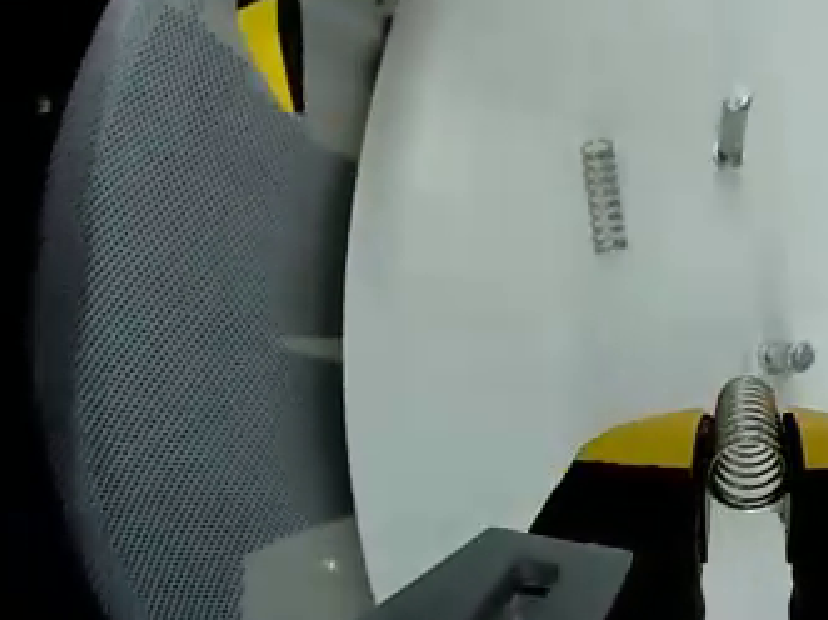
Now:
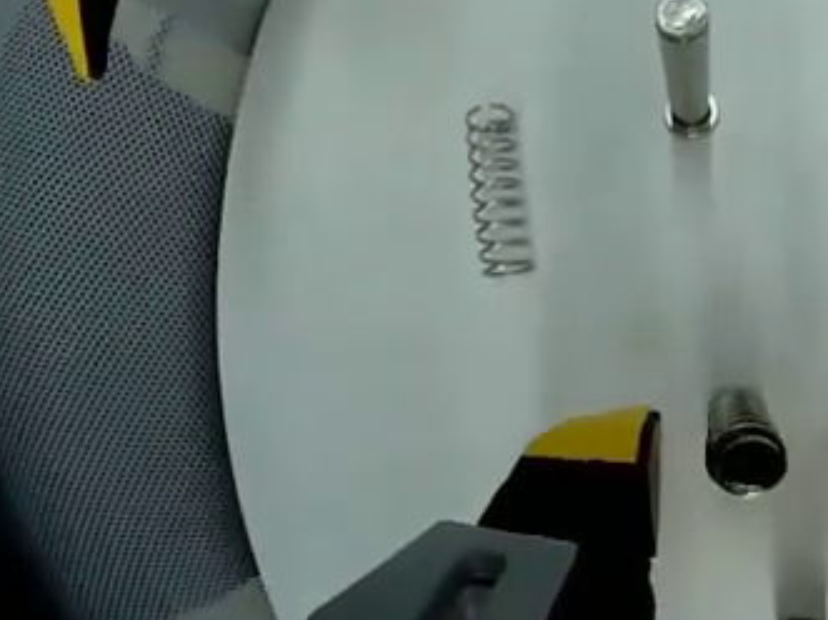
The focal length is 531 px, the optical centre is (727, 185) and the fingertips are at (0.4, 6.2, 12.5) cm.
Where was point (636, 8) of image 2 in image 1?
[689, 71]
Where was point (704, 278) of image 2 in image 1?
[732, 289]
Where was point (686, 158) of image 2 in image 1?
[725, 186]
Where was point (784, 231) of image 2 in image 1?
[795, 250]
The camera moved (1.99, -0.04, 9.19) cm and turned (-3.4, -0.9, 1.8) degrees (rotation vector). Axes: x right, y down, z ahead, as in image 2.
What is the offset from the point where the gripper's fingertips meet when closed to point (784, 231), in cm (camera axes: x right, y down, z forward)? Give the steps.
Match in image 1: (795, 250)
Lens distortion: small
Corrected for the turn = (795, 250) rotated by (3.4, 0.9, -1.8) degrees = (805, 216)
Disparity in x = 805 - 784 = 21 px
Pixels from centre = 805 - 727 = 78 px
Depth = (focal length * move right - pixels from centre * move ahead) / disparity = (531 * 1.99 - 78 * 9.19) / 21 = (1056.69 - 716.82) / 21 = 339.87 / 21 = 16.2 cm
Right of the camera = (x - centre x) * depth / focal length = (784 - 727) * 16.2 / 531 = 1.7 cm
Down from the camera = (y - centre y) * depth / focal length = (231 - 185) * 16.2 / 531 = 1.4 cm
From the fingertips = (right, down, depth) - fingertips = (1.7, 1.4, 16.2) - (0.4, 6.2, 12.5) = (1.3, -4.8, 3.7) cm
Would the fingertips close on that exact spot? no
